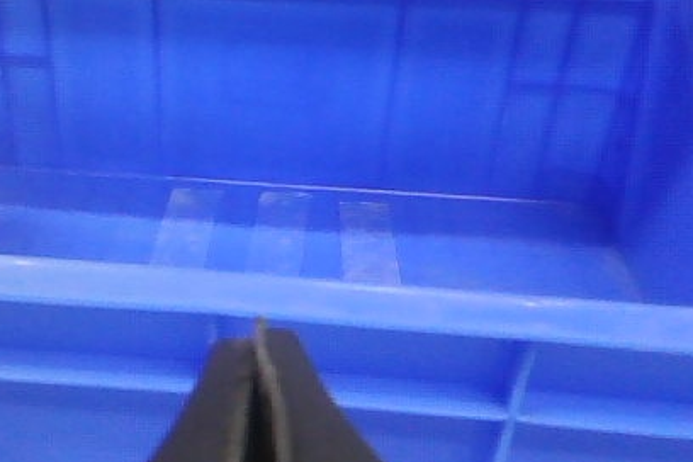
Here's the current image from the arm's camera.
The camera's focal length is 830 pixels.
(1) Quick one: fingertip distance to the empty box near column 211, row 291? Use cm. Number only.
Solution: 6.8
